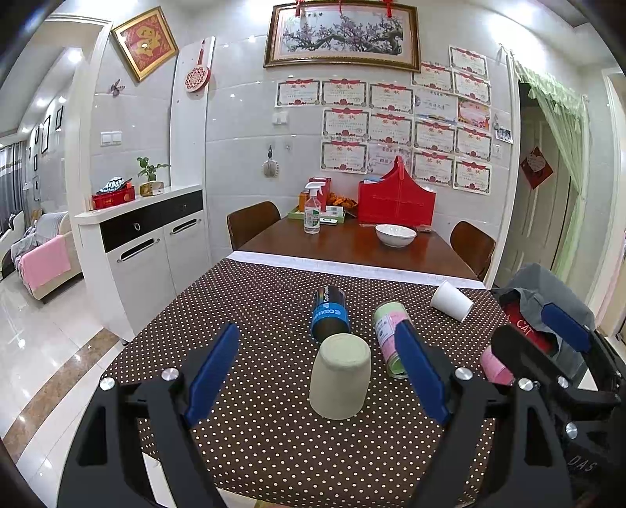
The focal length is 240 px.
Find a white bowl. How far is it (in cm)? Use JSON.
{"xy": [392, 235], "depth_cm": 87.2}
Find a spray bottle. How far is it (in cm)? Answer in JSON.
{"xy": [312, 207], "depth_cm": 98.7}
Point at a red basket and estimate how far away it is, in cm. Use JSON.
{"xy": [394, 200], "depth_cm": 118.5}
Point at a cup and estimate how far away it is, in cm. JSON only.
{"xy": [342, 365], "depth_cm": 24.4}
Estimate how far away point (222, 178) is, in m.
1.531
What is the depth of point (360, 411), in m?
0.285
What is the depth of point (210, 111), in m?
1.350
